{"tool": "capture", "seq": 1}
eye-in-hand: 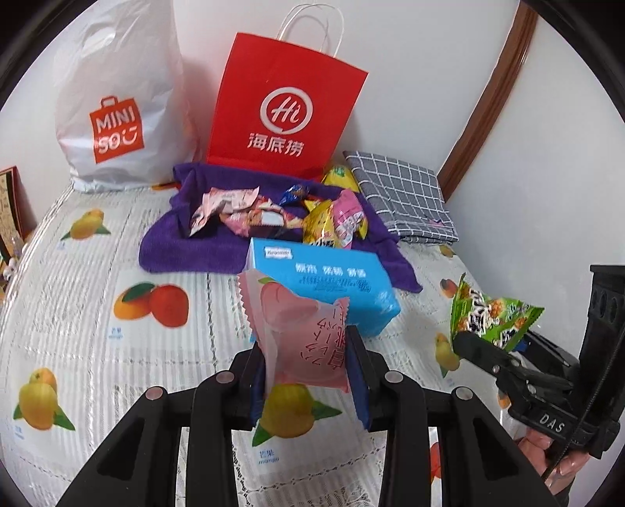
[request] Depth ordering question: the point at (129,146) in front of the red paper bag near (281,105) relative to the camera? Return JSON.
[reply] {"answer": true}
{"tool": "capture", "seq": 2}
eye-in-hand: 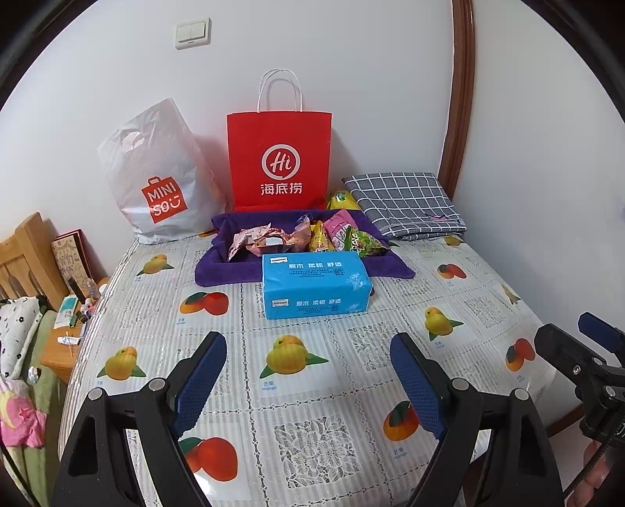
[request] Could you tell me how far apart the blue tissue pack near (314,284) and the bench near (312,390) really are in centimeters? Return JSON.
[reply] {"answer_cm": 13.9}
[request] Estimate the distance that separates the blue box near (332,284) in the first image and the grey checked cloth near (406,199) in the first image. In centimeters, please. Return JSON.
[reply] {"answer_cm": 42.6}
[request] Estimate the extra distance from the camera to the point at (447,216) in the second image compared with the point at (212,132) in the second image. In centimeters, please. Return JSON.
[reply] {"answer_cm": 11.9}
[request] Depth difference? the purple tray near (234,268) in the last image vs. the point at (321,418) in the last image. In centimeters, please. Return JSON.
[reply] {"answer_cm": 15.6}
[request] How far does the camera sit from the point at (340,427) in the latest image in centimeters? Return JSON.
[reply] {"answer_cm": 22.3}
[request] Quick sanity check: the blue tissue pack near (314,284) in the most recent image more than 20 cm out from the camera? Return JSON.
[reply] {"answer": true}
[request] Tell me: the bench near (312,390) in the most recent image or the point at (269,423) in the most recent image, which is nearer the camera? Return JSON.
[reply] {"answer": "point at (269,423) in the most recent image"}
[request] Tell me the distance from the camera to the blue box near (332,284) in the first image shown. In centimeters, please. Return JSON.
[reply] {"answer_cm": 22.5}
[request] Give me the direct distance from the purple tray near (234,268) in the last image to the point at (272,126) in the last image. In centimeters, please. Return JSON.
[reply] {"answer_cm": 30.7}
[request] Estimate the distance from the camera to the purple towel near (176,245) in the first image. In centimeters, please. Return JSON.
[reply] {"answer_cm": 22.2}
